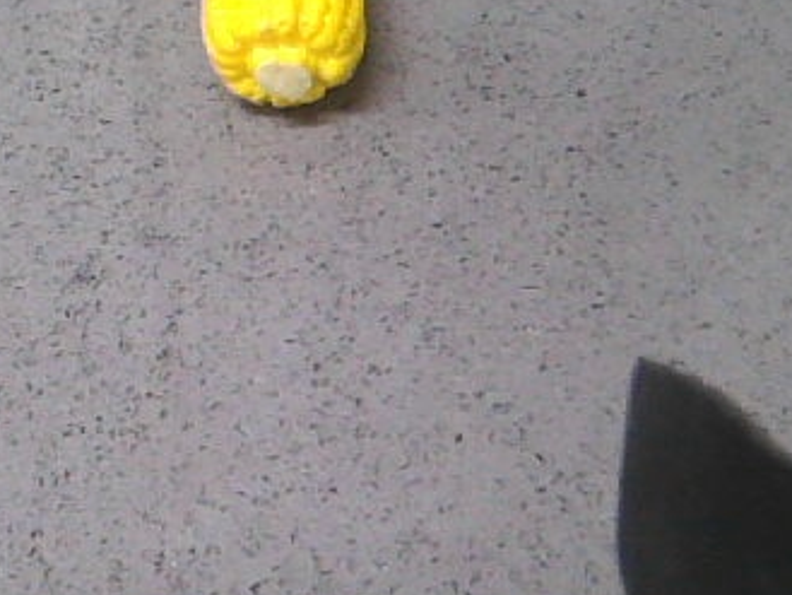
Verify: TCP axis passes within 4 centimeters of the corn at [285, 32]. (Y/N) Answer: Y.
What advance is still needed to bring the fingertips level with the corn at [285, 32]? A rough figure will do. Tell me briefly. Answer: The approach depth from the fingertips to the corn at [285, 32] is about 10 inches.
